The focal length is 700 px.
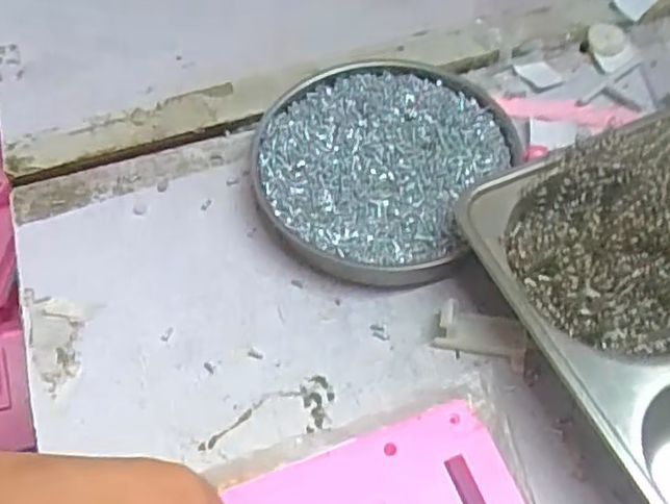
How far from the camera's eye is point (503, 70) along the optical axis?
16.64 inches

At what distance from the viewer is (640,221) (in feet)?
0.993

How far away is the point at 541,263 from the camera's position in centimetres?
30.4

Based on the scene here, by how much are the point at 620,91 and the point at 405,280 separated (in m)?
0.187

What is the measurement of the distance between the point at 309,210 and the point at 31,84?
19.7cm

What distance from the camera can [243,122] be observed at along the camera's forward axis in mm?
401

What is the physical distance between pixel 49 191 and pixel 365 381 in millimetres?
203

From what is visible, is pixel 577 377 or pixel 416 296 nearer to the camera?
pixel 577 377

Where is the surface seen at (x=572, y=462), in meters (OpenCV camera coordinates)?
(0.100, 0.088, 0.294)

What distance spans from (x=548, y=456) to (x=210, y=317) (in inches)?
6.51

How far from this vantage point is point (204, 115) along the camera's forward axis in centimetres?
40.0

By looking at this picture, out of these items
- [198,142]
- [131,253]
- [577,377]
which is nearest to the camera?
[577,377]

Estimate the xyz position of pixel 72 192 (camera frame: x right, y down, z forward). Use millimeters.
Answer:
(-142, -32, 379)

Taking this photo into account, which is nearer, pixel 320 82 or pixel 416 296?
pixel 416 296

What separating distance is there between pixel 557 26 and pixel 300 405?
0.934ft

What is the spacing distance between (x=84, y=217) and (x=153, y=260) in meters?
0.050

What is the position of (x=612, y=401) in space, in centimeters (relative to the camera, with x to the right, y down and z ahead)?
(10.7, 5.7, 26.9)

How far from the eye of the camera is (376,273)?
33.1 cm

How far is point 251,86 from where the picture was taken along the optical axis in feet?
1.357

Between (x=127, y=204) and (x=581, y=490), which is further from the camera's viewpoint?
(x=127, y=204)

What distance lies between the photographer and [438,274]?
34.2 cm

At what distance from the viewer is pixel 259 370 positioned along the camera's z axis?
32.2 cm

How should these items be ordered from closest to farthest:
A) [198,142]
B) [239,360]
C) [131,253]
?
[239,360]
[131,253]
[198,142]
